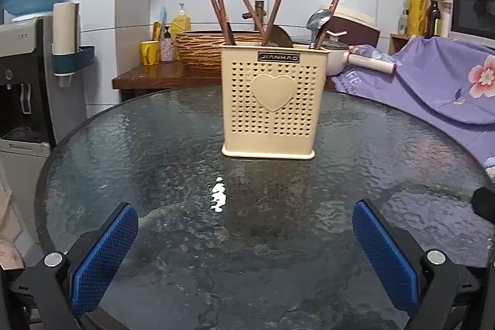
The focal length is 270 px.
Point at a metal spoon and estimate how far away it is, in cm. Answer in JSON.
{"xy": [320, 17], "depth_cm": 37.3}
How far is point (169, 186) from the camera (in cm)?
31.0
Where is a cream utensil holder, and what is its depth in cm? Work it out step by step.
Location: (272, 88)
Endpoints: (222, 100), (320, 104)
Apparent size = sqrt((320 - 222)^2 + (104 - 100)^2) = 98 px
Real size: about 13.1 cm
Depth = focal length * real size / apparent size = 270 * 13.1 / 98 = 36.1 cm
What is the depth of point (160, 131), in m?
0.465
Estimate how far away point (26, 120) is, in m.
0.717
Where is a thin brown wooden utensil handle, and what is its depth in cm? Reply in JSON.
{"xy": [269, 27], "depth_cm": 35.0}
